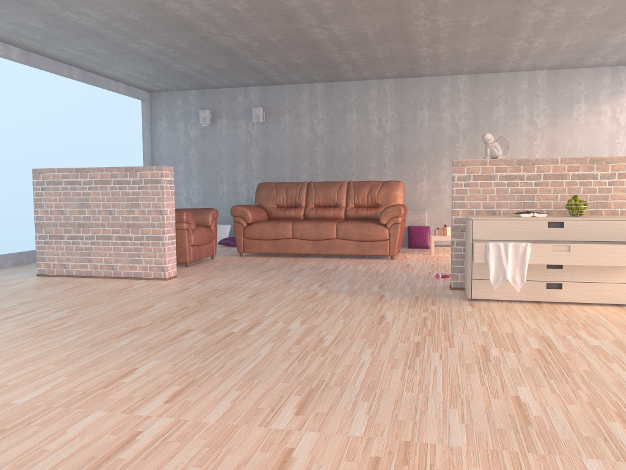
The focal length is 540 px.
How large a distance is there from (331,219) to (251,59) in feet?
7.38

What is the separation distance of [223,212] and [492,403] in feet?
23.4

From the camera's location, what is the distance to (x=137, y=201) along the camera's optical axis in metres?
5.05

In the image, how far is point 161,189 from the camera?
498 cm

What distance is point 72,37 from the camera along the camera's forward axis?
19.0 ft

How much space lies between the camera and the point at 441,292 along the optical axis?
4314 millimetres

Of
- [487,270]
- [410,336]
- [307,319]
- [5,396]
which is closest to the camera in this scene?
[5,396]

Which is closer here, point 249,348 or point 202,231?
point 249,348

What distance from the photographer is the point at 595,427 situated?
1.83 meters

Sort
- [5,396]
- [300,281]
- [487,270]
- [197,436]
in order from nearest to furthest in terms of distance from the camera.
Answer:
[197,436] → [5,396] → [487,270] → [300,281]

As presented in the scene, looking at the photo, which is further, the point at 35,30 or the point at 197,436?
the point at 35,30

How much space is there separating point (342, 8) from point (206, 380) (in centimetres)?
382

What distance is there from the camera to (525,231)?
3.84 meters

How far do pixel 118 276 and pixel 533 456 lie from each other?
4336 mm

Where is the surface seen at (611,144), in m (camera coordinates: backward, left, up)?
(-7.37, -4.06, 1.23)

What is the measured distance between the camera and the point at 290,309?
3.72m

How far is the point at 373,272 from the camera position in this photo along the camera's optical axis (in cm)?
548

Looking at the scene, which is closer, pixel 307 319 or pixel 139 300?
pixel 307 319

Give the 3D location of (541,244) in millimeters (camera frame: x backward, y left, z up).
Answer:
(-3630, -1529, -63)

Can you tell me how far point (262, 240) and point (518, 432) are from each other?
17.1ft

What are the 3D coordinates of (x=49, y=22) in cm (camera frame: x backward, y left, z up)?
(-526, 255, 206)

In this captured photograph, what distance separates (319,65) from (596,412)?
5965 millimetres

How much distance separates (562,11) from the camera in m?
5.05
